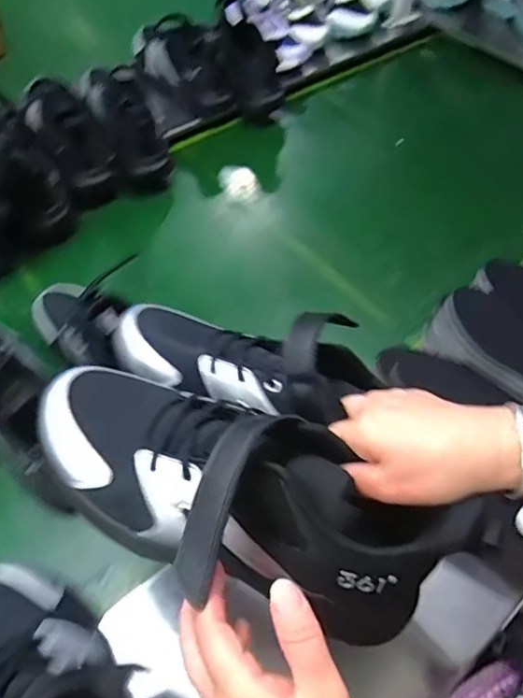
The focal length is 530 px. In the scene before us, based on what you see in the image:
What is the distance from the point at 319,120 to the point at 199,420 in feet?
2.82

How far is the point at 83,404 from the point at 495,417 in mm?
261

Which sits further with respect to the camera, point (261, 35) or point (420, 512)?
point (261, 35)

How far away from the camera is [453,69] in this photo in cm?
103.0

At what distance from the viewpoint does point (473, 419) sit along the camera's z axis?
319 mm

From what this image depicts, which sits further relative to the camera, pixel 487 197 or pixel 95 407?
pixel 487 197

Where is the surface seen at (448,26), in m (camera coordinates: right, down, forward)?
(0.384, -0.661, 1.088)

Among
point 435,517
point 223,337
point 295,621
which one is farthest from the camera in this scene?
point 223,337

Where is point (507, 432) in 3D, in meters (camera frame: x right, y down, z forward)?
(0.139, 0.047, 0.302)

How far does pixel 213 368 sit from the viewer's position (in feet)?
1.32

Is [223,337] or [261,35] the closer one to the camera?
[223,337]

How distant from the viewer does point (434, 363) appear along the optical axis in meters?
0.57

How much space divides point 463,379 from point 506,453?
276 millimetres

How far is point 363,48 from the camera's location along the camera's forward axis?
1012 mm

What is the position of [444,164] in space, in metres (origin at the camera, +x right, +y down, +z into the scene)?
(0.366, -0.369, 1.066)

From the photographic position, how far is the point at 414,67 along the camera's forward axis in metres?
1.02

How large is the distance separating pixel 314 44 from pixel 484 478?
3.016ft

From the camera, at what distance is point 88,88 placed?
2.668 ft

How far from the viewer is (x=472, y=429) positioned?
1.020 feet

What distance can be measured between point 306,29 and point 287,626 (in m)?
0.99

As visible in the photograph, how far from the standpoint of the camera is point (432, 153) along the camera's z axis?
3.474ft

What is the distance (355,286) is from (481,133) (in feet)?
1.73

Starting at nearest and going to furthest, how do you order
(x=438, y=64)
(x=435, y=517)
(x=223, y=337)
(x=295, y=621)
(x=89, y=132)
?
(x=295, y=621) < (x=435, y=517) < (x=223, y=337) < (x=89, y=132) < (x=438, y=64)
